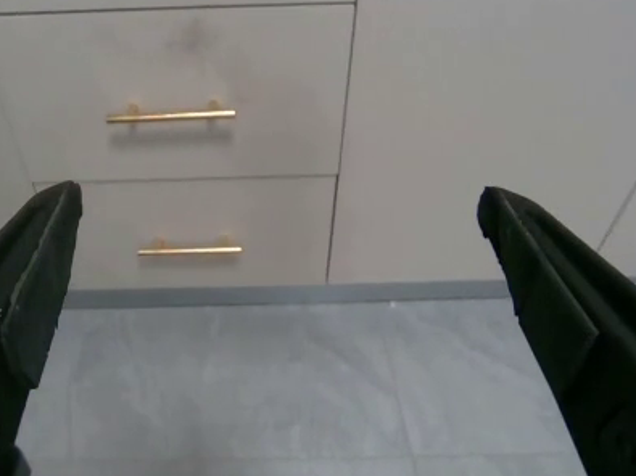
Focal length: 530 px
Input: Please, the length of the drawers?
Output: 35.6 cm
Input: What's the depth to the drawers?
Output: 54.7 cm
